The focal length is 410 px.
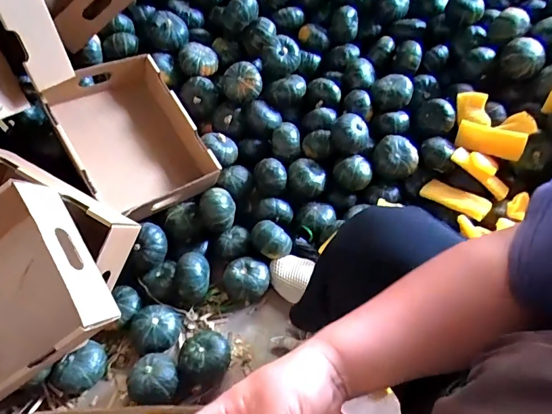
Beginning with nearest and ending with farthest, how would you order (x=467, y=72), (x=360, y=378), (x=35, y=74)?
(x=360, y=378) → (x=35, y=74) → (x=467, y=72)

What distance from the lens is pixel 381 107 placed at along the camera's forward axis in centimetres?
103.5

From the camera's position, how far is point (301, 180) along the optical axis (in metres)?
0.92

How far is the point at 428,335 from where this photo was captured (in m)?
0.33

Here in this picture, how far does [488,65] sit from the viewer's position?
40.05 inches

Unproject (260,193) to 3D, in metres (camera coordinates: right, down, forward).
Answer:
(-0.036, -0.032, 0.986)

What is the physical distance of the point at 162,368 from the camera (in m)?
0.74

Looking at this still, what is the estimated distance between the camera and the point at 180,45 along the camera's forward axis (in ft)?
3.46

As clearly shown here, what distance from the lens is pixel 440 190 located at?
925 millimetres

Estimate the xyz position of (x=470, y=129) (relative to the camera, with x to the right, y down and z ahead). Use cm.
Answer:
(44.2, -17.6, 93.8)

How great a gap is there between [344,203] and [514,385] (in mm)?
768

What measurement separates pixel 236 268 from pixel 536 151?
710mm

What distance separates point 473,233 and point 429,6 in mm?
613

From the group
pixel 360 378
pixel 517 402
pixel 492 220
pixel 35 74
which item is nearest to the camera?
pixel 517 402

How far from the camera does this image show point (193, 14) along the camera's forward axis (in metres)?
1.14

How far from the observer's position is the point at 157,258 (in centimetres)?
85.8

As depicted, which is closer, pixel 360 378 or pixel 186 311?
pixel 360 378

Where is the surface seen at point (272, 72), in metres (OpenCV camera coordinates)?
(-0.009, -0.337, 1.034)

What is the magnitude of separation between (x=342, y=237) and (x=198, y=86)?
703 millimetres

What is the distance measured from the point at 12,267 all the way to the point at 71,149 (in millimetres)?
248

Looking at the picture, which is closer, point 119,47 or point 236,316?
point 236,316

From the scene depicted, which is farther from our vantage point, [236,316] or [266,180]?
[266,180]

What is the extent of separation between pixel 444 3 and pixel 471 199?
1.865ft
